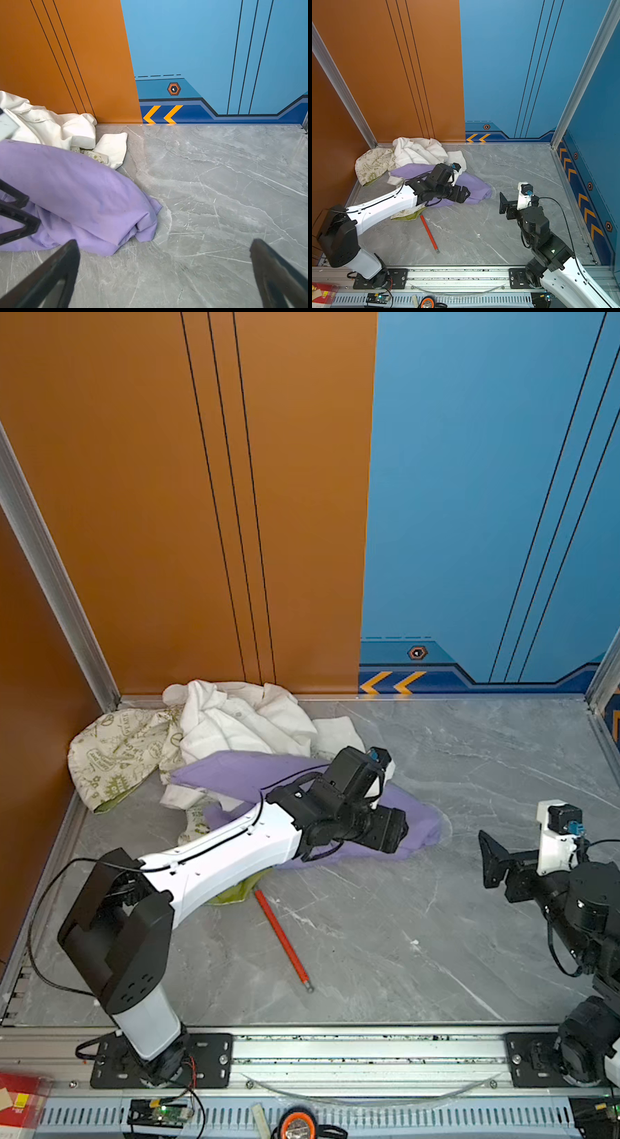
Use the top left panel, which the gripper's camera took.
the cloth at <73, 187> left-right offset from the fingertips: 186 mm left
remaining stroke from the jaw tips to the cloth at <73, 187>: 227 mm
